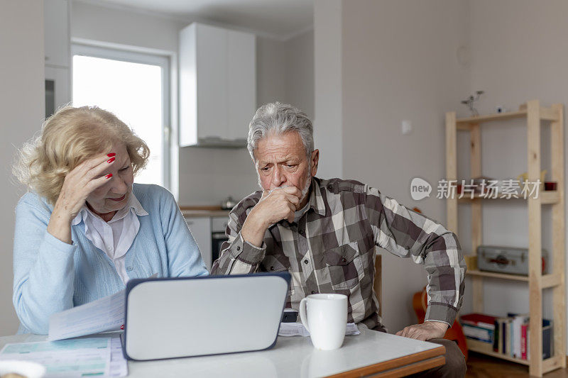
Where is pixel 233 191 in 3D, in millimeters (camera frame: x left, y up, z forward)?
(517, -29, 5441)

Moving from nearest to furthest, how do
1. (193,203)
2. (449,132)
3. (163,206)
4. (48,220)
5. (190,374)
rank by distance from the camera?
(190,374) → (48,220) → (163,206) → (449,132) → (193,203)

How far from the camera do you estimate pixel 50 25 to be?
3.78 metres

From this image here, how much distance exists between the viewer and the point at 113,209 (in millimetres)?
1412

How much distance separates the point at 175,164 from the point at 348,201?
372 centimetres

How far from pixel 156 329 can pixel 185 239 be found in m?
0.65

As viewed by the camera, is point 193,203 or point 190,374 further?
point 193,203

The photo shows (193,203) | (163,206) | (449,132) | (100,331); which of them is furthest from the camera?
(193,203)

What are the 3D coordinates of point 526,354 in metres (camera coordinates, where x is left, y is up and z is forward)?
(-1.49, -1.02, 3.28)

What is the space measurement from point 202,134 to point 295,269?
354 cm

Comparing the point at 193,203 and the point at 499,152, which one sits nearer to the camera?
the point at 499,152

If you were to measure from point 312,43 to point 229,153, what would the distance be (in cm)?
142

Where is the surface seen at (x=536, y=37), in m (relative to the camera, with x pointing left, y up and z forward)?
(-1.68, 1.01, 3.56)

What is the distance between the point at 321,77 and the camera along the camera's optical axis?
3371 mm

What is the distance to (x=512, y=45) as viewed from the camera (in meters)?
3.71

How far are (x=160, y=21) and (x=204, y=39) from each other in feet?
1.58

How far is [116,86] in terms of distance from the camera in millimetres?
5039

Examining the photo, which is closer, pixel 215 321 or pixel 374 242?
pixel 215 321

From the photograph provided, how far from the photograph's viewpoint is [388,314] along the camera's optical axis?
336cm

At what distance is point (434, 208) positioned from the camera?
3695mm

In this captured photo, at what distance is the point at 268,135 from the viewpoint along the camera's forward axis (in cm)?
157

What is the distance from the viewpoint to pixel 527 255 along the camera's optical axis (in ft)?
10.9

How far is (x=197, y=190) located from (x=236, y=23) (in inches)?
67.7
